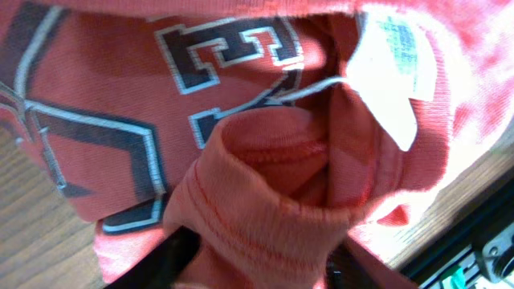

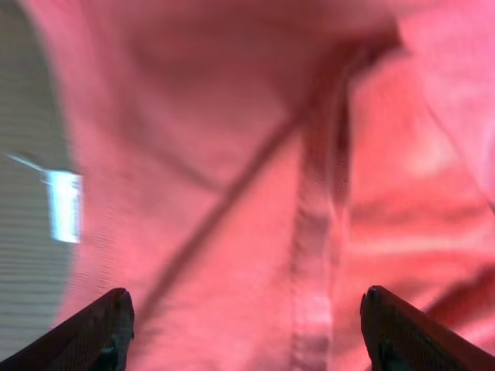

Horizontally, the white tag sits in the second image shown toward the left.
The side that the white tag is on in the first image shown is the right.
